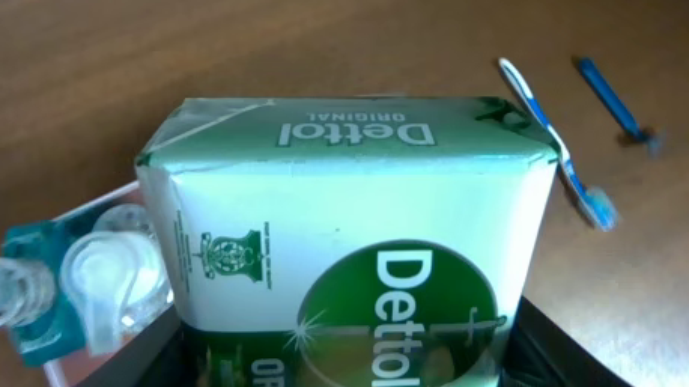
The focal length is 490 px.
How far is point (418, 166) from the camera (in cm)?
6.2
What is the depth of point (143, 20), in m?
0.458
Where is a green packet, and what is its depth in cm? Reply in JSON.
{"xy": [348, 210], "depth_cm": 6.2}
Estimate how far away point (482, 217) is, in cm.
6.4
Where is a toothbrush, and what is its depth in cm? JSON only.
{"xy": [599, 211], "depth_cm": 46.6}
